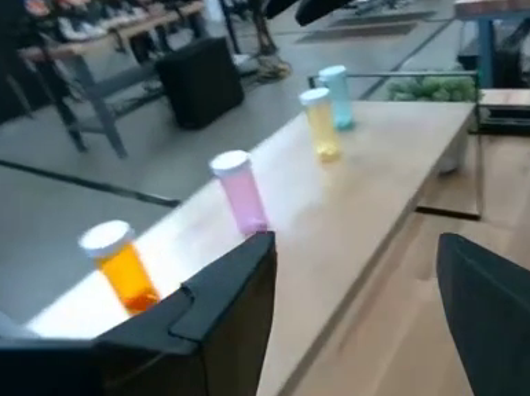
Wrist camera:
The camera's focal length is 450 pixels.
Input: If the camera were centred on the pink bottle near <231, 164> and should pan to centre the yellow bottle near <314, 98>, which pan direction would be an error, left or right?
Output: left
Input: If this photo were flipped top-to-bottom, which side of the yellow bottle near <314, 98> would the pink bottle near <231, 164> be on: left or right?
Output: left
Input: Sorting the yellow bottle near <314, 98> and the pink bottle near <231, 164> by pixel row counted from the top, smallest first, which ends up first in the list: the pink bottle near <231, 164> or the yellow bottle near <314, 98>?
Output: the yellow bottle
